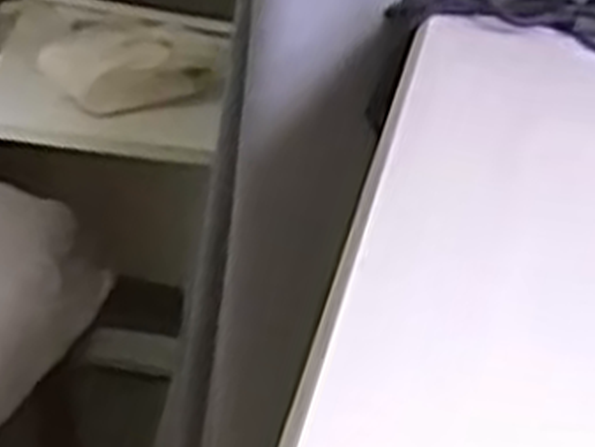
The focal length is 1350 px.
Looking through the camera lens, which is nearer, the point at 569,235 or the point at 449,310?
the point at 569,235

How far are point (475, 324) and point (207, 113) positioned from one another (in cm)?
33.0

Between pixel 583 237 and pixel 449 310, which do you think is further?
pixel 449 310

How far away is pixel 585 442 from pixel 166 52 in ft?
1.79

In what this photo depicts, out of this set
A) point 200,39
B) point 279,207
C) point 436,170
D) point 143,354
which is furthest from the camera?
point 143,354

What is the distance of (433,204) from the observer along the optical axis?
1.12 m

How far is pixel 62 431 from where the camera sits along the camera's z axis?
1462 millimetres

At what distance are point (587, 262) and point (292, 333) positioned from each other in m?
0.27

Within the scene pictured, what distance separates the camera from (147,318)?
195.5 centimetres

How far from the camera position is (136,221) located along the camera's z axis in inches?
48.94

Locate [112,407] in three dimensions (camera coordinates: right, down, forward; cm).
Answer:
(-26.4, 26.2, 191.4)

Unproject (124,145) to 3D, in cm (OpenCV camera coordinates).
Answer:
(-14.3, -6.4, 110.9)

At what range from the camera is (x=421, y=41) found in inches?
35.69

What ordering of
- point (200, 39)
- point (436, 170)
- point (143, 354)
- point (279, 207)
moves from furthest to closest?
point (143, 354) → point (200, 39) → point (436, 170) → point (279, 207)

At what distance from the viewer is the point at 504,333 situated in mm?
1243

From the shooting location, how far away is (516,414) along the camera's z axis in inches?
51.57

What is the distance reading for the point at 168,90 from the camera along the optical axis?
3.694 feet

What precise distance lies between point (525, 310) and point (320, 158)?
1.098 feet

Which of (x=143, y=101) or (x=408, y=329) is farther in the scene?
(x=408, y=329)

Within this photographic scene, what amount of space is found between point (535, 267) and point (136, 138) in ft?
1.16

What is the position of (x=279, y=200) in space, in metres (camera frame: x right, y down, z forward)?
(-0.013, -0.016, 0.964)

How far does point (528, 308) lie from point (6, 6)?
1.896ft

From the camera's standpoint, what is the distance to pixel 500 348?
125.9 cm
